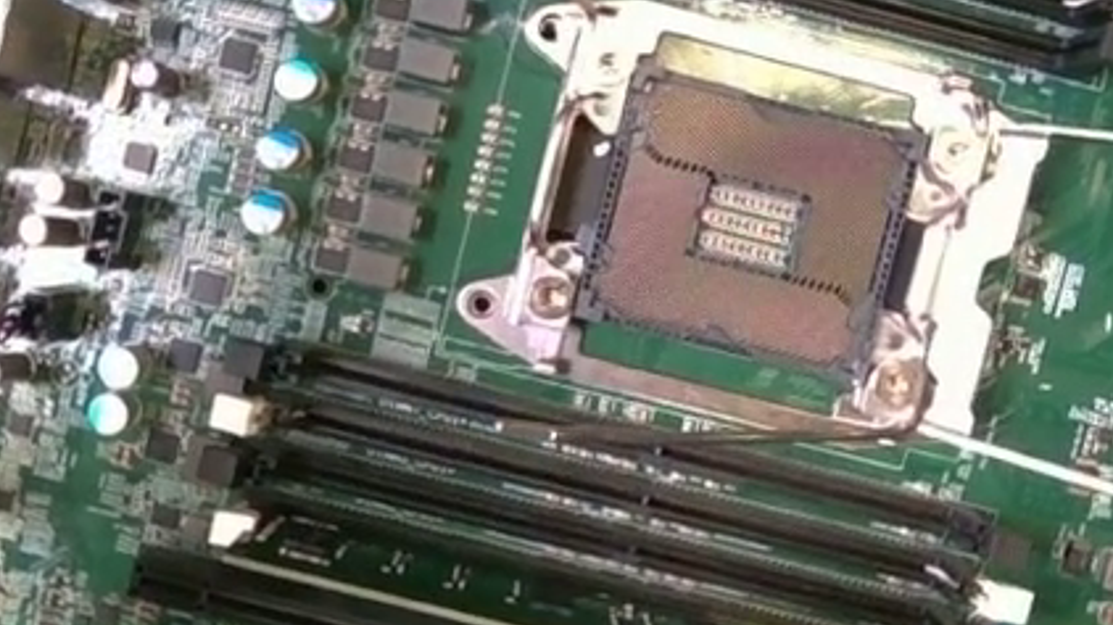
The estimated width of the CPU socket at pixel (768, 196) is 87 mm.
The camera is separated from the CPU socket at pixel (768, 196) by 207 mm.
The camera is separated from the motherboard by 207 mm.
